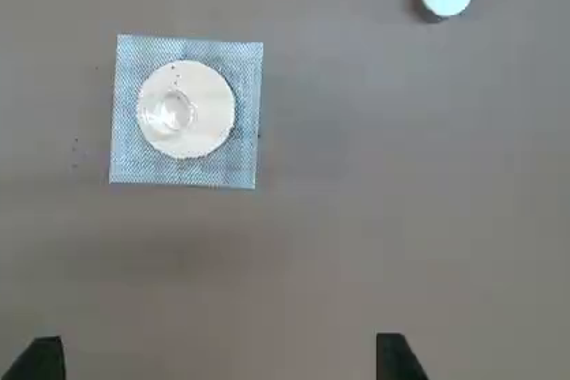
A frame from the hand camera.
Someone facing the camera is told to glance toward the round beige disc. With 12 o'clock straight ahead, should they glance nearer 3 o'clock or 9 o'clock? 3 o'clock
Viewed in portrait after a clockwise quarter-turn, does the round beige disc lie toward the bottom or top? top
